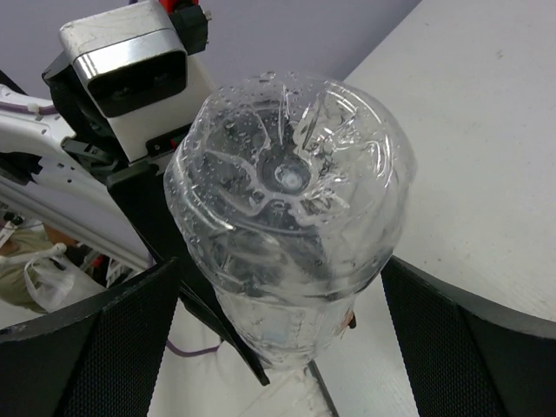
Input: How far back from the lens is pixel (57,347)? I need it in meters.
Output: Maybe 0.066 m.
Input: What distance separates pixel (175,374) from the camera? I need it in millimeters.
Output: Approximately 556 mm.
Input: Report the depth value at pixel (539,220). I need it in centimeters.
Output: 32.1 cm or so.
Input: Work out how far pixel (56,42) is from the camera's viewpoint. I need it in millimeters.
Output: It's 554 mm away.
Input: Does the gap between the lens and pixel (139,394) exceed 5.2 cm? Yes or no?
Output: Yes.
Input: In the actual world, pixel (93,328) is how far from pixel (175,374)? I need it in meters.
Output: It's about 0.551 m.
